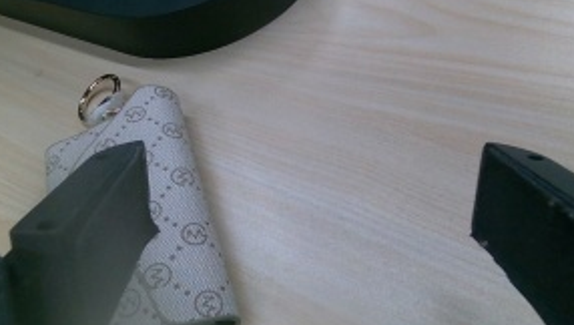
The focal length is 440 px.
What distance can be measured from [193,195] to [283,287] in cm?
4.5

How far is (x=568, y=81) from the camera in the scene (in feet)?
0.560

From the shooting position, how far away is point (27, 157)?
0.708 ft

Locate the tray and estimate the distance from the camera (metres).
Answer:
[179,35], 0.215 metres

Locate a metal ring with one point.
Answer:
(97,97)

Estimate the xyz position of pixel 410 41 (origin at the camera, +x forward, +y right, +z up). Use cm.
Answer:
(19.9, 5.6, 5.6)

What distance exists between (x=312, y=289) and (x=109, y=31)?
171mm

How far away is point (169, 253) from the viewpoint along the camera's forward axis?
0.140m

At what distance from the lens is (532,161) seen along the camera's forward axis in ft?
0.280

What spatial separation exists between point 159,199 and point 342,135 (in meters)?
0.077

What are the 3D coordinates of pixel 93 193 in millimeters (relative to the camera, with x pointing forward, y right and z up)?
(74, -33, -5)

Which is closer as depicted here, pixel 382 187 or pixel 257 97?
pixel 382 187

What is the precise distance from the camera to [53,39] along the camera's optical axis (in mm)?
267

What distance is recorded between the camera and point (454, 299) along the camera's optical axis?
0.459ft

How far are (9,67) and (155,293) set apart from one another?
210mm

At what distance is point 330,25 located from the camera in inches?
8.53

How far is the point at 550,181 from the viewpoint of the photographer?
7.8 cm

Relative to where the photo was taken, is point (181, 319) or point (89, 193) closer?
point (89, 193)

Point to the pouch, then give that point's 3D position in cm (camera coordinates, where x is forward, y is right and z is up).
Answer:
[169, 237], at (14.3, -3.9, -2.5)
